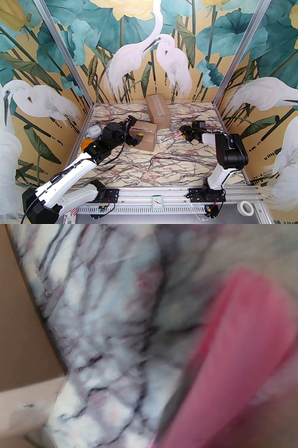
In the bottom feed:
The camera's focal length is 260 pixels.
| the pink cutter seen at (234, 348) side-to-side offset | 1.2 in right |
